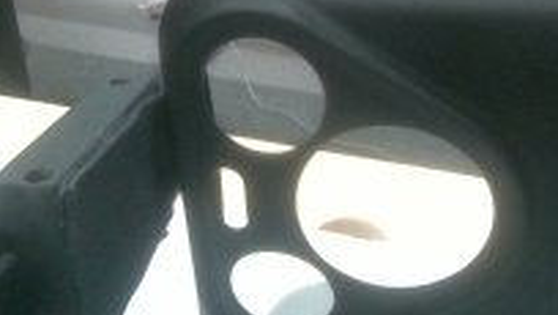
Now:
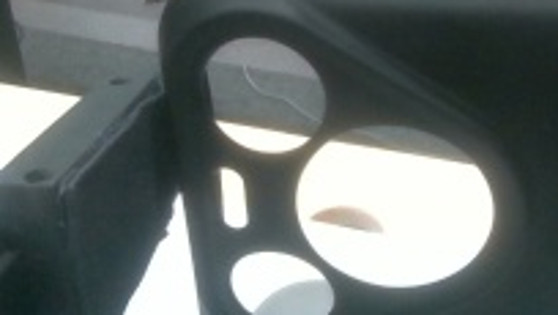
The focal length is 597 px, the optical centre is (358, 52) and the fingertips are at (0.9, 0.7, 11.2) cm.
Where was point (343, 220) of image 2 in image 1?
[347, 230]
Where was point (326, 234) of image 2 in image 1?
[330, 240]
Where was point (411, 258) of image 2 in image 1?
[412, 260]
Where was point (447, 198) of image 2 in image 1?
[446, 206]
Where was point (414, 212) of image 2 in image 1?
[415, 220]
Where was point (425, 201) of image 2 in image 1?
[425, 210]
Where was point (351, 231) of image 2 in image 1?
[355, 239]
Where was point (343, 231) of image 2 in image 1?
[347, 239]
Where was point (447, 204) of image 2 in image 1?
[446, 211]
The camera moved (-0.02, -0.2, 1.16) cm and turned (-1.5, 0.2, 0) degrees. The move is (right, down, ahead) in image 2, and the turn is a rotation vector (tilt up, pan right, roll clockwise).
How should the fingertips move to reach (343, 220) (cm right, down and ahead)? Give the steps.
In image 1: (347, 230)
Lens distortion: small
Without the rotation = (347, 230) rotated by (1.5, -0.2, 0) degrees = (345, 213)
Shift in y = 213 - 220 = -7 px, too small to triangulate
Depth: about 34.1 cm
Right of the camera = (x - centre x) * depth / focal length = (343 - 358) * 34.1 / 597 = -0.9 cm
Down from the camera = (y - centre y) * depth / focal length = (220 - 52) * 34.1 / 597 = 9.6 cm
From the fingertips = (right, down, depth) - fingertips = (-0.9, 9.6, 34.1) - (0.9, 0.7, 11.2) = (-1.8, 8.9, 22.9) cm
Between the fingers? no
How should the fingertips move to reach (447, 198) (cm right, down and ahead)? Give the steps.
In image 1: (446, 206)
Lens distortion: small
Without the rotation = (446, 206) rotated by (1.5, -0.2, 0) degrees = (443, 189)
Shift in y = 189 - 198 = -9 px, too small to triangulate
Depth: about 35.9 cm
Right of the camera = (x - centre x) * depth / focal length = (447 - 358) * 35.9 / 597 = 5.4 cm
Down from the camera = (y - centre y) * depth / focal length = (198 - 52) * 35.9 / 597 = 8.8 cm
From the fingertips = (right, down, depth) - fingertips = (5.4, 8.8, 35.9) - (0.9, 0.7, 11.2) = (4.5, 8.1, 24.7) cm
Between the fingers? no
